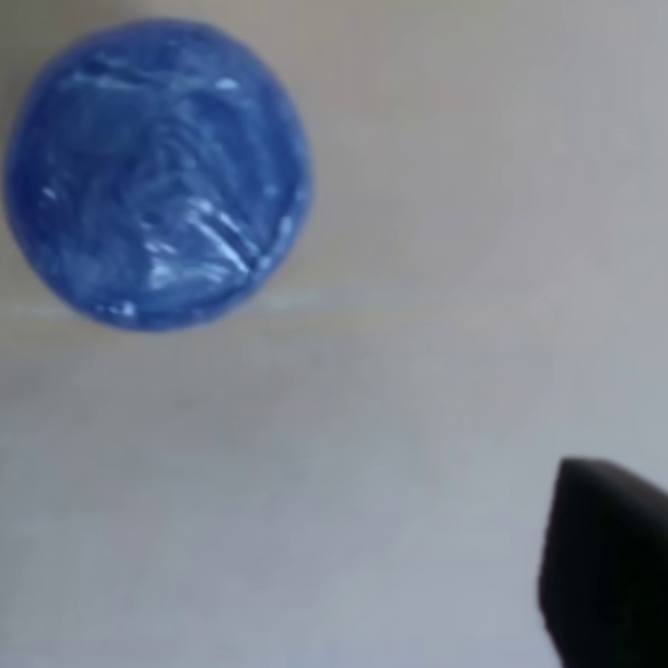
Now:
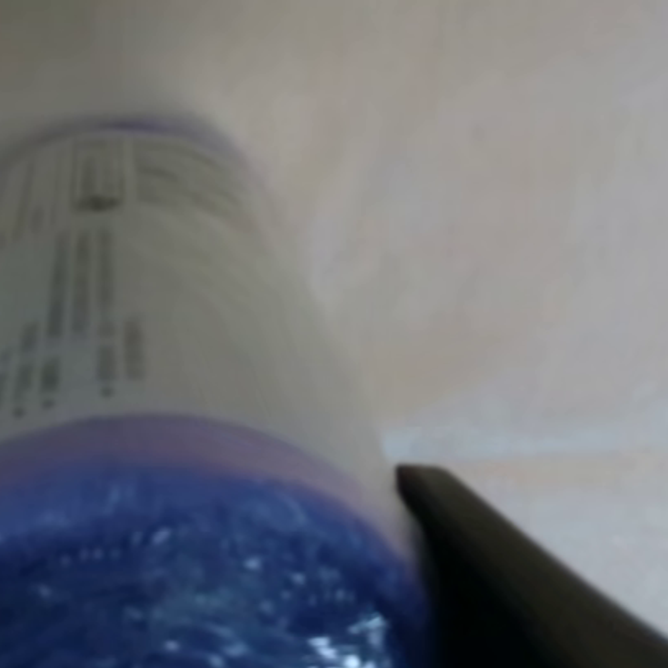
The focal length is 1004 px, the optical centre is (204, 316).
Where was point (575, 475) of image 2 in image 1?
[456, 323]
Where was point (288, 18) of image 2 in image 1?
[260, 0]
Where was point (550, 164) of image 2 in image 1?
[424, 98]
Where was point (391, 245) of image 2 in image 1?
[327, 152]
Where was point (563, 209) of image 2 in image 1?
[435, 128]
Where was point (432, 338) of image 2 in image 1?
[356, 220]
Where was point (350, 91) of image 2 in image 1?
[299, 47]
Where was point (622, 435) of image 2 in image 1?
[485, 293]
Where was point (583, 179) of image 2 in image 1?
[445, 109]
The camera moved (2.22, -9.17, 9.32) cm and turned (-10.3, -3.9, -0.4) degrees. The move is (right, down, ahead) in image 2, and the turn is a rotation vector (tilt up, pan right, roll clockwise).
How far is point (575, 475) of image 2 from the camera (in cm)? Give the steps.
In image 1: (456, 323)
Lens distortion: small
Corrected for the turn = (456, 323) rotated by (10.3, 3.9, 0.4) degrees = (535, 141)
Shift in y = 141 − 475 = -334 px
Pixels from centre = 141 − 316 = -175 px
Depth = (focal length × move down − pixels from centre × move ahead) ÷ shift = (1004 × (-9.17) − (-175) × 9.32) ÷ (-334) = (-9206.68 − (-1631)) ÷ (-334) = -7575.68 ÷ (-334) = 22.7 cm
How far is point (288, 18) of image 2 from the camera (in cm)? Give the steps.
In image 1: (260, 0)
Lens distortion: small
Corrected for the turn = (260, 0) rotated by (10.3, 3.9, 0.4) degrees = (339, -215)
Shift in y = -215 − 18 = -233 px
Pixels from centre = -215 − 316 = -531 px
Depth = (focal length × move down − pixels from centre × move ahead) ÷ shift = (1004 × (-9.17) − (-531) × 9.32) ÷ (-233) = (-9206.68 − (-4948.92)) ÷ (-233) = -4257.76 ÷ (-233) = 18.3 cm
